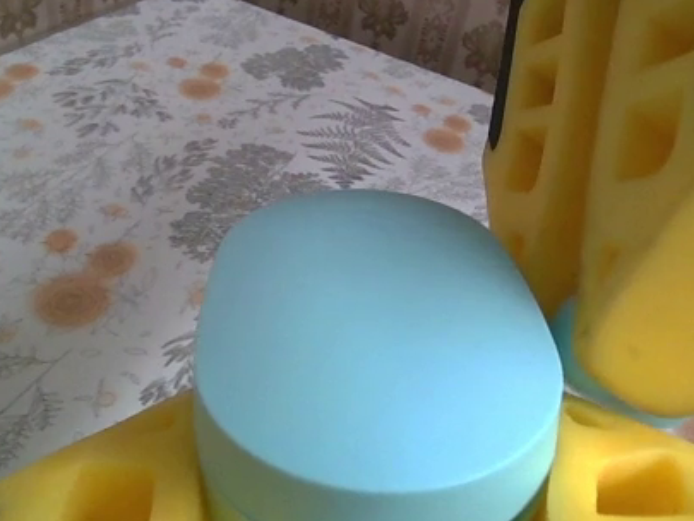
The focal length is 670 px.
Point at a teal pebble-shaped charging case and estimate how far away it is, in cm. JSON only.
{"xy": [379, 383], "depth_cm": 6.2}
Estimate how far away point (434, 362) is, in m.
0.07
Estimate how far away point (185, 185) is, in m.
0.52
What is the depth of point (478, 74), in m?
0.81
